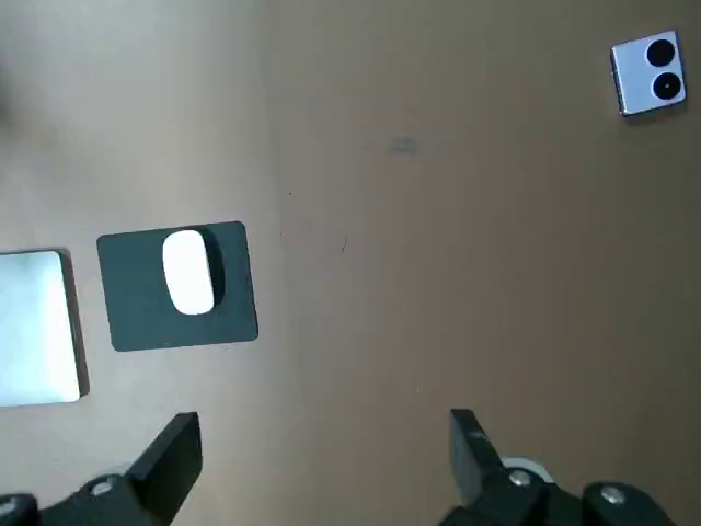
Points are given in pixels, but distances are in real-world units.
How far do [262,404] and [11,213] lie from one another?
0.437m

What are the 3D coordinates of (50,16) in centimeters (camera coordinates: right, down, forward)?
(-39.6, -32.7, 55.6)

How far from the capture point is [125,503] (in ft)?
0.297

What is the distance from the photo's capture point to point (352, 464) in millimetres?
594

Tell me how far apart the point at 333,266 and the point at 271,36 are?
310 mm

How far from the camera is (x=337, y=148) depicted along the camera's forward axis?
0.556 meters

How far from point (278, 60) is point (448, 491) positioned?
62.9 centimetres

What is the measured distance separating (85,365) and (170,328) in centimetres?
13.7

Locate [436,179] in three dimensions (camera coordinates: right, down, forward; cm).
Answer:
(11.0, -11.2, 55.4)

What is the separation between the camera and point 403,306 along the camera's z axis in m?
0.571

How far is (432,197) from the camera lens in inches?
21.91

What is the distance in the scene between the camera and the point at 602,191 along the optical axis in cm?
54.7

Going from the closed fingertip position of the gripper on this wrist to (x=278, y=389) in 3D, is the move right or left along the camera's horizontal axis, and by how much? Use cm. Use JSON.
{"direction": "left", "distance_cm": 9.3}

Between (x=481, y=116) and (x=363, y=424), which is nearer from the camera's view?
(x=481, y=116)

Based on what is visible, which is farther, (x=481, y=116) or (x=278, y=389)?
(x=278, y=389)

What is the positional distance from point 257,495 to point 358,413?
7.54 inches

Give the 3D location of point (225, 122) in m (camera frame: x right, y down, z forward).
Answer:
(-0.168, -0.189, 0.559)

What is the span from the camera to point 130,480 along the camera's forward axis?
10.3 cm

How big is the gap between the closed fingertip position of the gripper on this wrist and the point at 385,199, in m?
0.430

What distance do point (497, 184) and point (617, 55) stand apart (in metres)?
0.211

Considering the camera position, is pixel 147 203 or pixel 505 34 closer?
pixel 505 34

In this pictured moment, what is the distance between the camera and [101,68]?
55.9 centimetres

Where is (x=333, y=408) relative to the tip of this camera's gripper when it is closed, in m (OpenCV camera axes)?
(-0.017, 0.144, 0.432)

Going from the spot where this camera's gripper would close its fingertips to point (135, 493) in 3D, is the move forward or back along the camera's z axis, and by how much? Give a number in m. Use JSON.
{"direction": "back", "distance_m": 0.055}

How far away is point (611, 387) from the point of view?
0.569 meters
